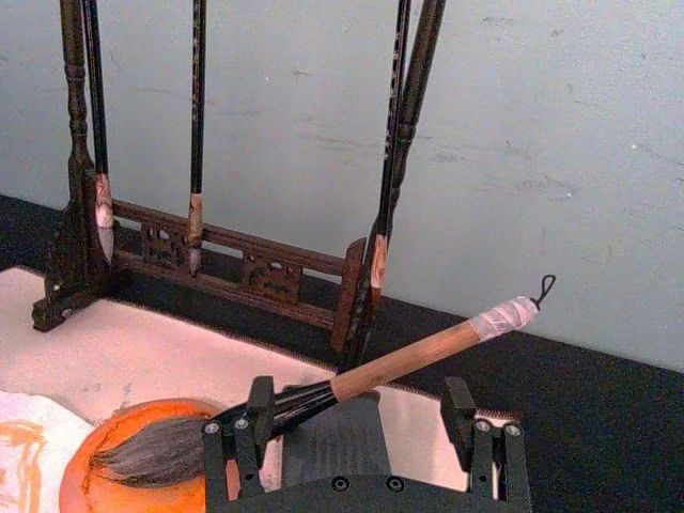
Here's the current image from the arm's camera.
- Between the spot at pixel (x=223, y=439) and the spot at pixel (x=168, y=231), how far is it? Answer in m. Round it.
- 0.24 meters
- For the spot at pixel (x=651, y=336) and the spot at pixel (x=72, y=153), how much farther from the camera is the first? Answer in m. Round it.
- 0.10 meters
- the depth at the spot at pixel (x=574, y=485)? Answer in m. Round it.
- 0.29 meters
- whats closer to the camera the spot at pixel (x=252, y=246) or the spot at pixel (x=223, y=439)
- the spot at pixel (x=223, y=439)
